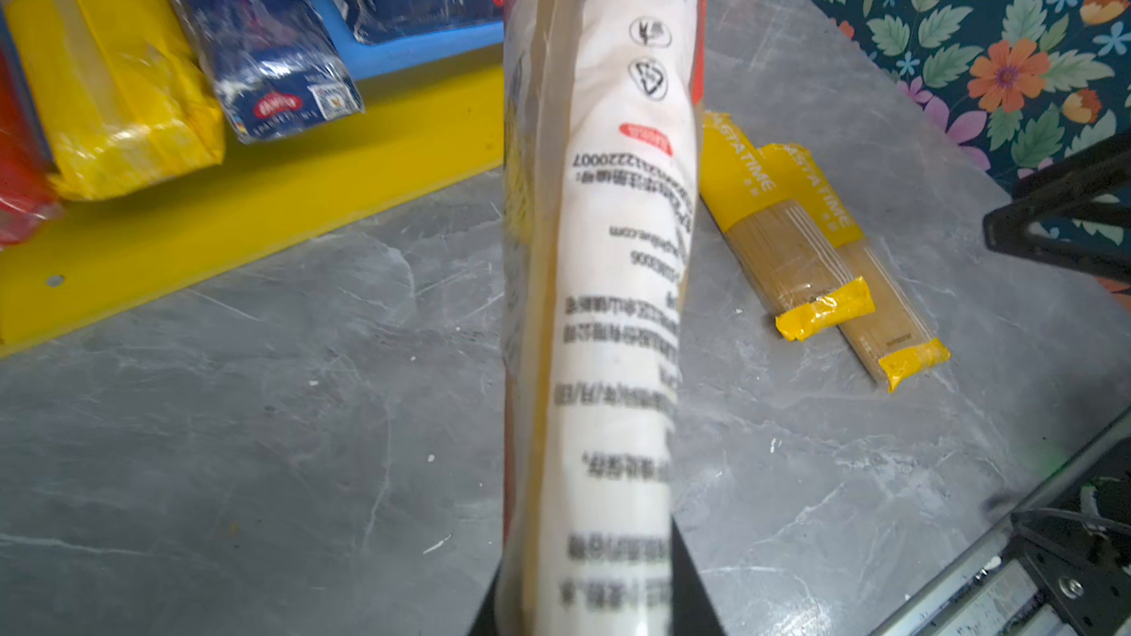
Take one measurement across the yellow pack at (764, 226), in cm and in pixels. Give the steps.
True size ≈ 8.2 cm
Edges: (731, 247), (802, 204)
Apparent size = √((802 - 731)² + (247 - 204)²) = 83 px
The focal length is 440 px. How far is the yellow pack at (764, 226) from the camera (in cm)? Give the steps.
Distance from the camera = focal length × true size / apparent size = 440 × 8.2 / 83 = 43.5 cm
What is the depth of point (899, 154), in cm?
58.6
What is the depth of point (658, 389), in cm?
6.5
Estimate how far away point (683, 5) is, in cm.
9.7
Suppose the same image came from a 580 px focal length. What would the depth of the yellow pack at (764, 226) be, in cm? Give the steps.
Distance from the camera = focal length × true size / apparent size = 580 × 8.2 / 83 = 57.3 cm
